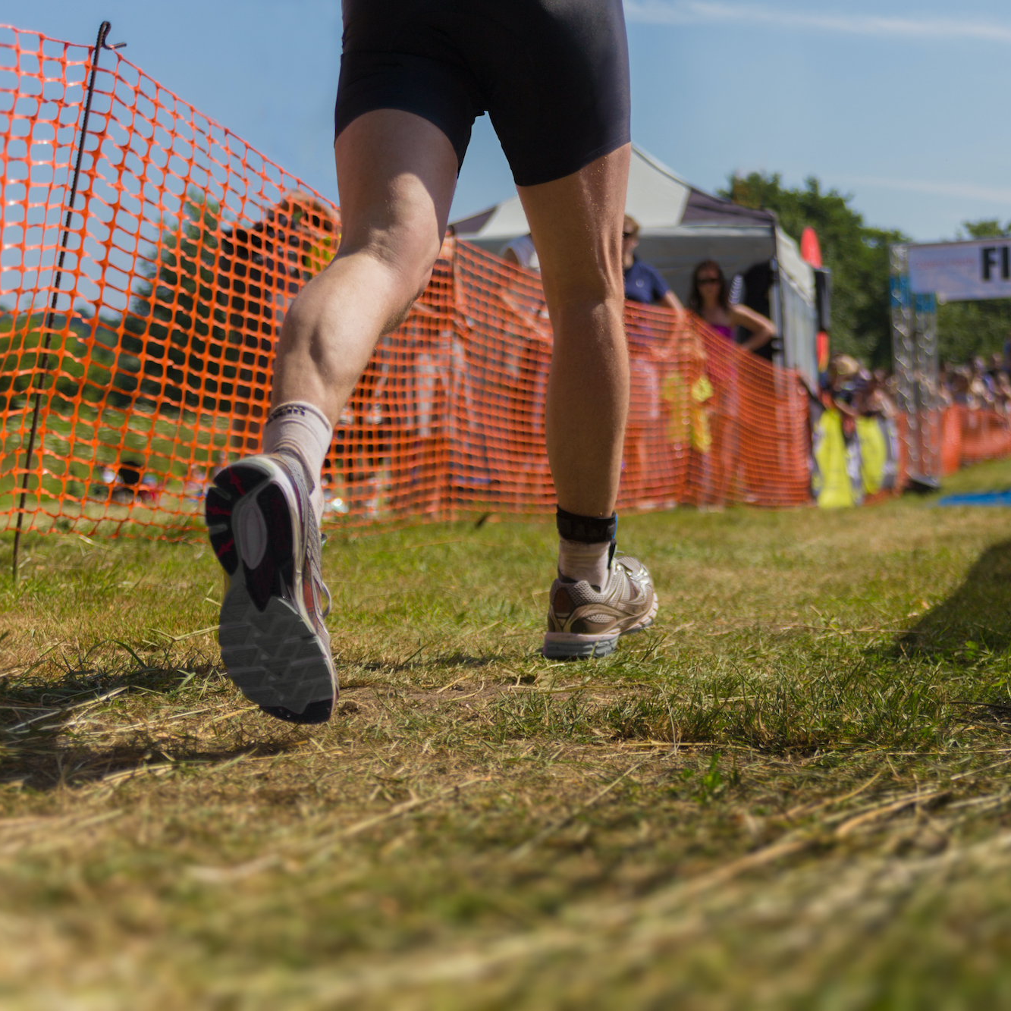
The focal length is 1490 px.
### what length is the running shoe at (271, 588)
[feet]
0.9

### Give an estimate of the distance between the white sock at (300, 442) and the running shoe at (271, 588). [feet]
0.5

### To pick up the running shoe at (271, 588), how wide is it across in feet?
0.3

